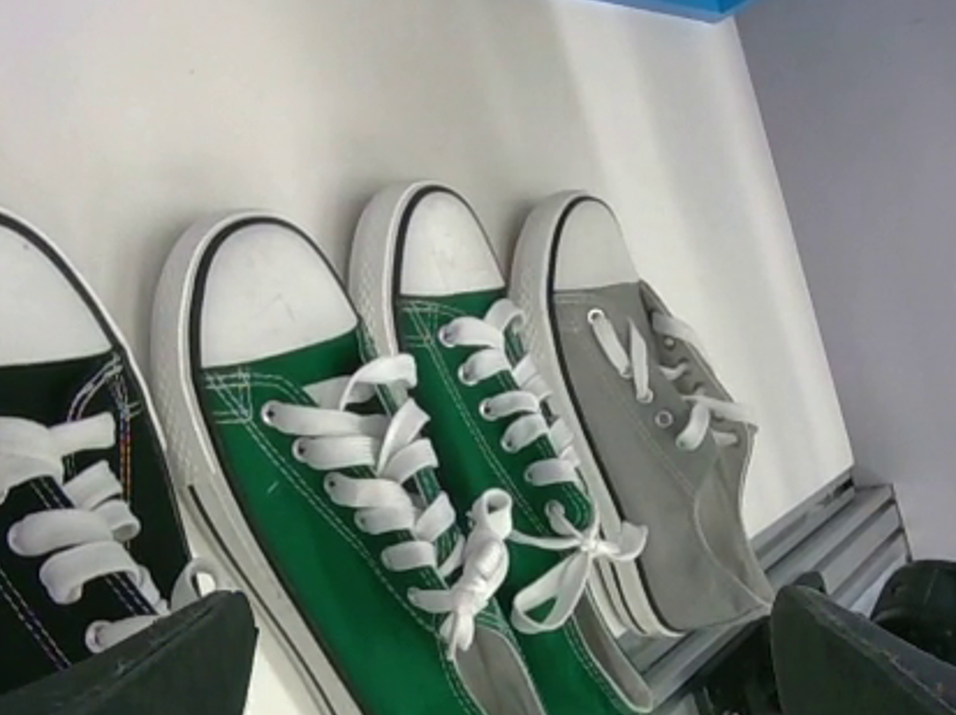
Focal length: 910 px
**Question:** With a horizontal ruler's zero at the left edge of the photo, which has the larger reading, the grey sneaker seen at (663, 438) or the green shoe seen at (302, 454)?
**Answer:** the grey sneaker

**Question:** If the camera pans right, will the grey sneaker seen at (663, 438) drift toward the middle of the frame?
**Answer:** yes

**Question:** Which direction should the green shoe seen at (302, 454) be pushed, toward the camera or away from the camera, so it ends up the same distance from the lens as the grey sneaker seen at (663, 438)?
**Answer:** away from the camera

